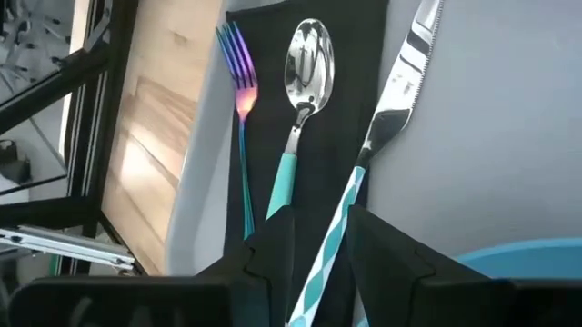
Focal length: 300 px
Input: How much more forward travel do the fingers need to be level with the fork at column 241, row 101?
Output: approx. 13.7 centimeters
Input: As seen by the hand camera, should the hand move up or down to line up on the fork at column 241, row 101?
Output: up
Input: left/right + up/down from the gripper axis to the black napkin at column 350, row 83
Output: 2.5 centimeters to the right and 3.9 centimeters up
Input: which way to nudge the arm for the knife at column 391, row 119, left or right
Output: right
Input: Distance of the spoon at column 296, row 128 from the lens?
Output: approx. 20.3 centimeters
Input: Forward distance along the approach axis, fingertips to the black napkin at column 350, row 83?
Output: approx. 9.0 centimeters
